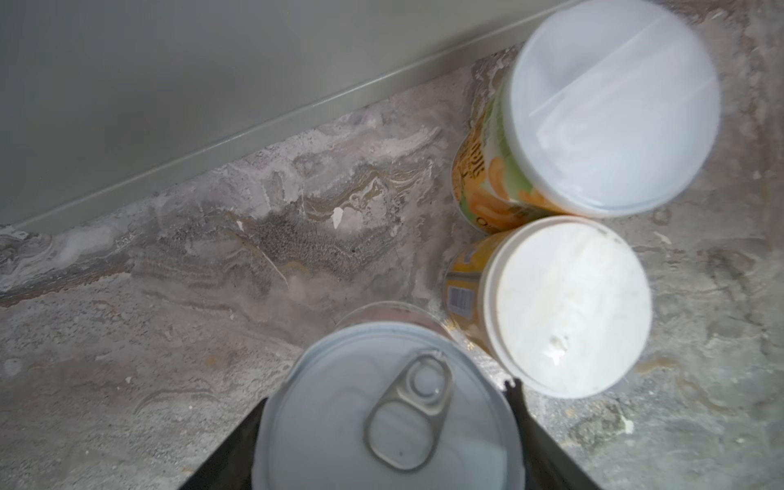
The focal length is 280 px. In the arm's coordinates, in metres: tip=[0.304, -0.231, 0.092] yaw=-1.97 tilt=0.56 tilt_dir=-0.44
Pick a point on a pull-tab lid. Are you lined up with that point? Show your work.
Pull-tab lid: at (349, 419)
Where the gripper would land: (381, 411)
Offset right in the picture ≈ -0.009 m
Offset up in the picture ≈ 0.006 m, after correcting for the viewing angle (in raw pixels, the point is below the landing spot)
Picture right, in the arm's axes = (cos(yaw), sin(yaw)) = (cos(-1.97), sin(-1.97)) = (-0.389, -0.921)
Picture up, in the arm's axes = (-sin(yaw), cos(yaw)) = (0.921, -0.389)
Move = offset right × picture right + offset up × picture up = -0.009 × (-0.389, -0.921) + 0.006 × (0.921, -0.389) = (0.009, 0.006) m
New position = tip + move = (0.304, -0.231) + (0.009, 0.006) = (0.313, -0.225) m
Length of the move = √(0.009² + 0.006²) = 0.011 m
Lined up (within 0.02 m)? 0.011 < 0.02, so yes
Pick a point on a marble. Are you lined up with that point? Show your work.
Marble: at (164, 308)
Where the gripper would land: (381, 411)
Offset right in the picture ≈ -0.134 m
Offset up in the picture ≈ 0.026 m
Picture right, in the arm's axes = (cos(yaw), sin(yaw)) = (cos(-1.97), sin(-1.97)) = (-0.389, -0.921)
Picture up, in the arm's axes = (-sin(yaw), cos(yaw)) = (0.921, -0.389)
Move = offset right × picture right + offset up × picture up = -0.134 × (-0.389, -0.921) + 0.026 × (0.921, -0.389) = (0.076, 0.113) m
New position = tip + move = (0.304, -0.231) + (0.076, 0.113) = (0.380, -0.118) m
Length of the move = √(0.076² + 0.113²) = 0.136 m
Lined up (within 0.02 m)? 0.136 ≥ 0.02, so no
